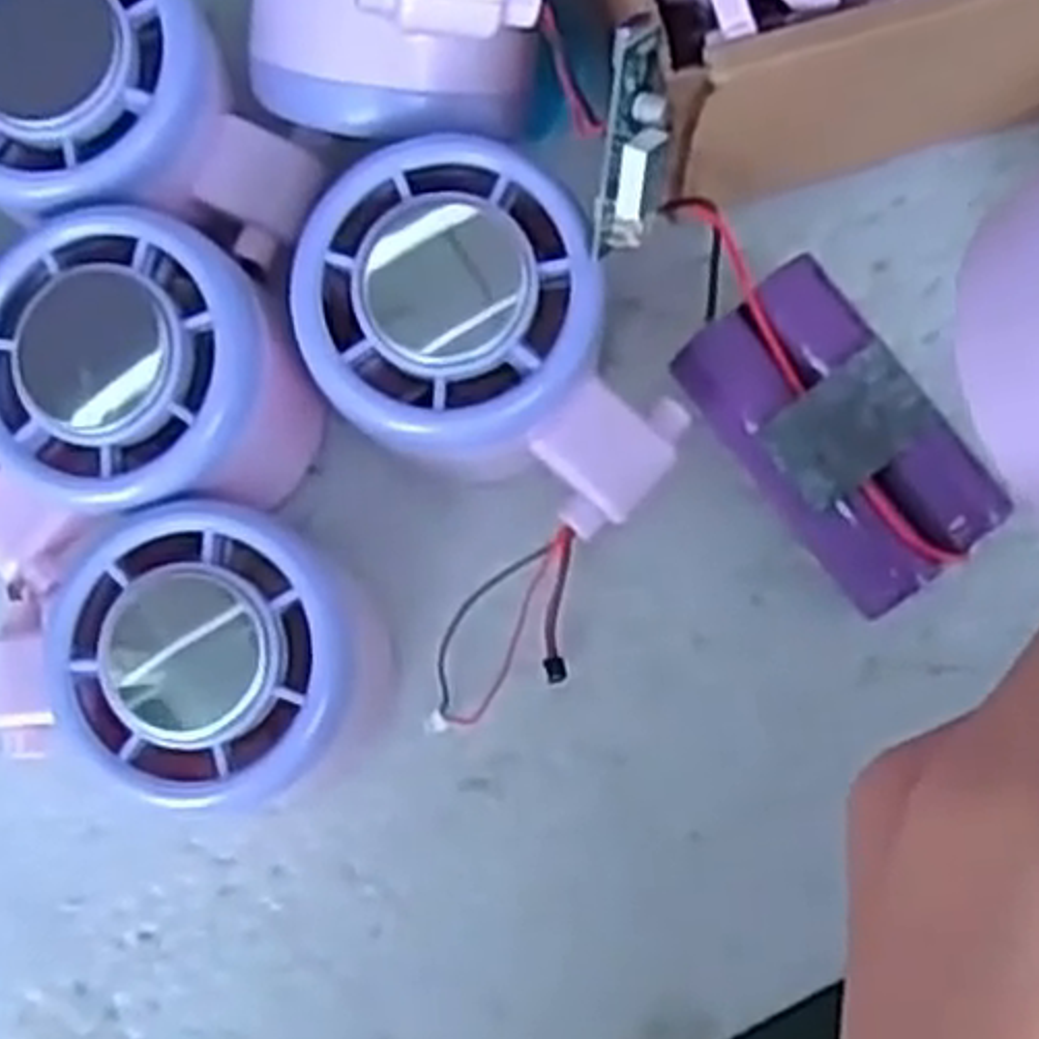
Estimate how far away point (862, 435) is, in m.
0.29
